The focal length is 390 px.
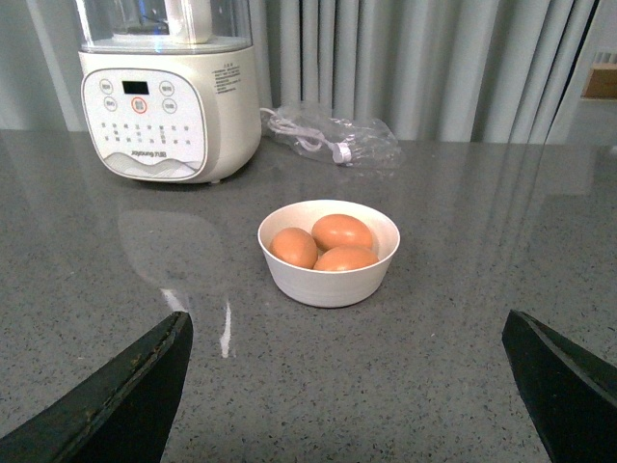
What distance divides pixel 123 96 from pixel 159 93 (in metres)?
0.044

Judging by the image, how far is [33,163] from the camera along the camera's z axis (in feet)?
1.967

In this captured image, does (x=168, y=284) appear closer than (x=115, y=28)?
Yes

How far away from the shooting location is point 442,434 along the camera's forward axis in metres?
0.220

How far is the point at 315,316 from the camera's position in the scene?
0.303 m

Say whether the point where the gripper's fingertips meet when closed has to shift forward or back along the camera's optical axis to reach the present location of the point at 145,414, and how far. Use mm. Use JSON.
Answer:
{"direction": "back", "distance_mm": 22}

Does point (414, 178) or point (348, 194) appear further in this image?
point (414, 178)

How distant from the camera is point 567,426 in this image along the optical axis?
78 millimetres

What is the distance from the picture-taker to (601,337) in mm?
286

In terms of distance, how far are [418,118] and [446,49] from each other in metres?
0.120

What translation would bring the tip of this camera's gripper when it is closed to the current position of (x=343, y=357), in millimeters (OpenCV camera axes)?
(16, 62, 168)

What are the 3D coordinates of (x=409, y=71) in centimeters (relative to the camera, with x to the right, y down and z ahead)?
(17.4, -28.7, 66.6)

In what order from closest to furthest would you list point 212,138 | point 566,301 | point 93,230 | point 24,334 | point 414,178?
point 24,334
point 566,301
point 93,230
point 212,138
point 414,178

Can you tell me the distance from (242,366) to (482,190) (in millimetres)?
409

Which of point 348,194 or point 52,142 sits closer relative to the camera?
point 348,194

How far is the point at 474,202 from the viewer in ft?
1.602

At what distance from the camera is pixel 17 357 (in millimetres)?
266

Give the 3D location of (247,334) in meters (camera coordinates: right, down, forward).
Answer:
(-0.047, 0.073, 0.287)

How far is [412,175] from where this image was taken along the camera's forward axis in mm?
565

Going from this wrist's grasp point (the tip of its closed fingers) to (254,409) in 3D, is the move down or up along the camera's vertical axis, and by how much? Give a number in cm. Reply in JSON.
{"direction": "down", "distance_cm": 8.3}

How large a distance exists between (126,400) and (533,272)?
1.230ft

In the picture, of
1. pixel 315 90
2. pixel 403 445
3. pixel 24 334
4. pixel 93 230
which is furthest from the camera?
pixel 315 90

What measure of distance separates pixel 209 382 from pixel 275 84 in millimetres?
578

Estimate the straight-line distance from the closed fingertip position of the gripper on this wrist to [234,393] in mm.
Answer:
171

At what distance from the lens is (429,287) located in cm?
33.5

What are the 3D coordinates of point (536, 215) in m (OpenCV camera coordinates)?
(0.271, -0.025, 0.454)
